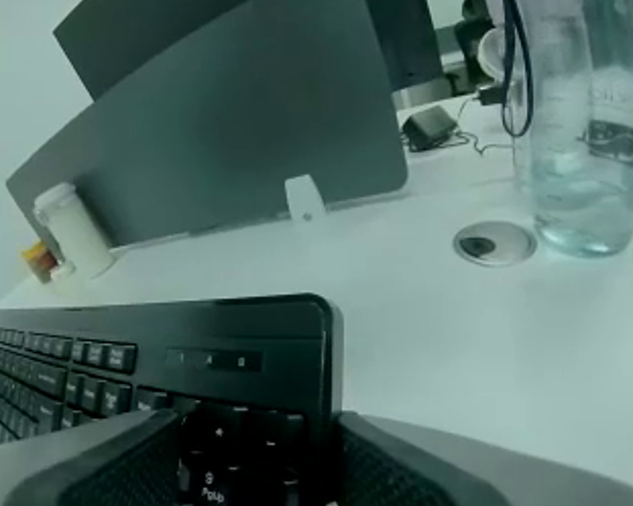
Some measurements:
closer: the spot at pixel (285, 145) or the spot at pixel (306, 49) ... The spot at pixel (306, 49).
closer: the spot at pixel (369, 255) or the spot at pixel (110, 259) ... The spot at pixel (369, 255).
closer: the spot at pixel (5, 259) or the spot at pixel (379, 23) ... The spot at pixel (379, 23).
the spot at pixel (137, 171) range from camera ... 40.1 cm.
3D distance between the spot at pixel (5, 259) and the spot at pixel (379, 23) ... 137.9 cm.
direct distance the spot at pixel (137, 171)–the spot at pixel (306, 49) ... 29.8 cm.
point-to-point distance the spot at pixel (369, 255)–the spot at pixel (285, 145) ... 15.9 cm.
